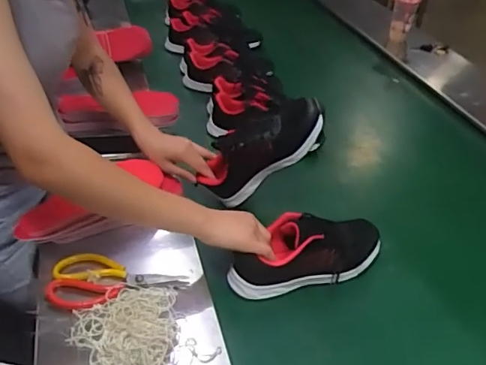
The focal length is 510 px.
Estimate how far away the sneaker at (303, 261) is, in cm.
84.6
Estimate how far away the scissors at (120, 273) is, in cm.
75.8
